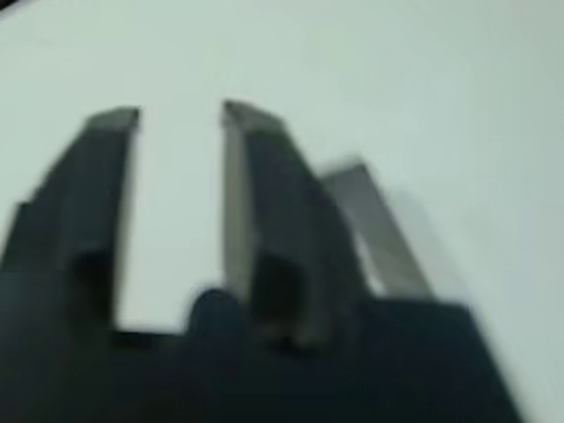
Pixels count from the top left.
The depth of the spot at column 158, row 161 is 0.358 m.
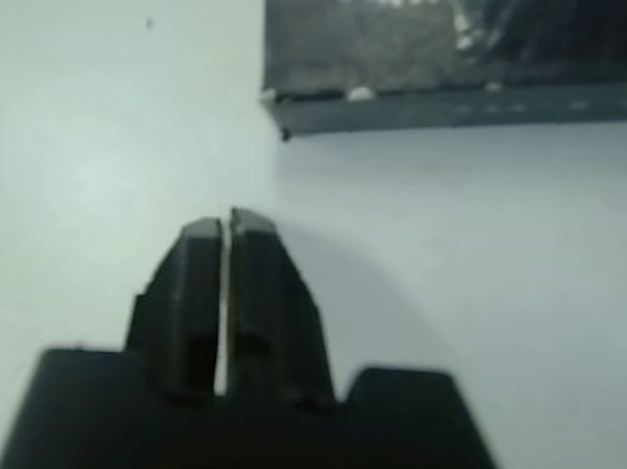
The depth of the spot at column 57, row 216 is 0.123 m.
